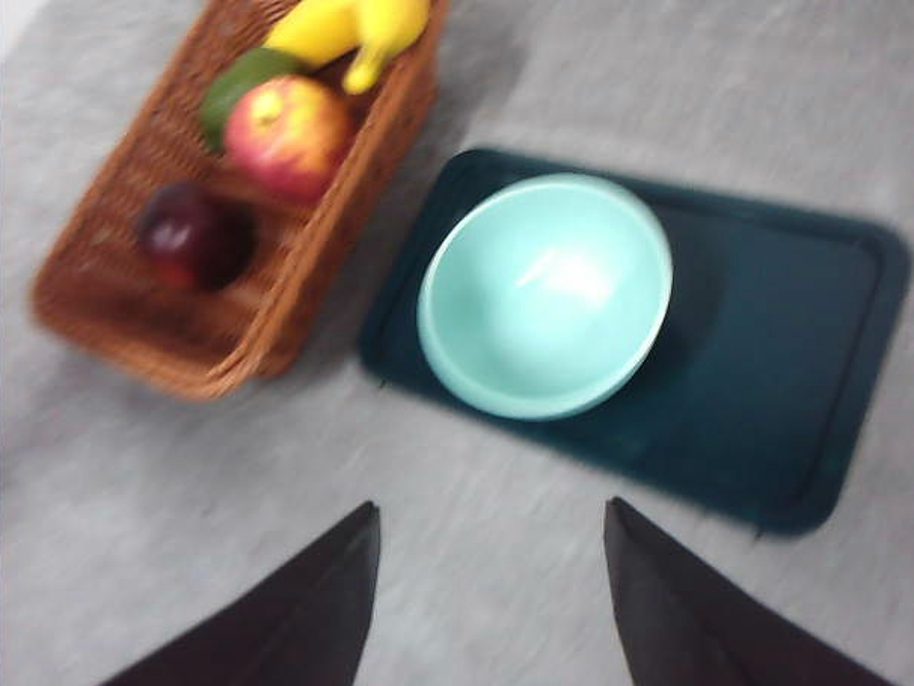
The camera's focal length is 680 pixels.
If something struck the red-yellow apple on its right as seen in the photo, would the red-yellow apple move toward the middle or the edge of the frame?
the edge
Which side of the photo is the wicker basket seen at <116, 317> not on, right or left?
right
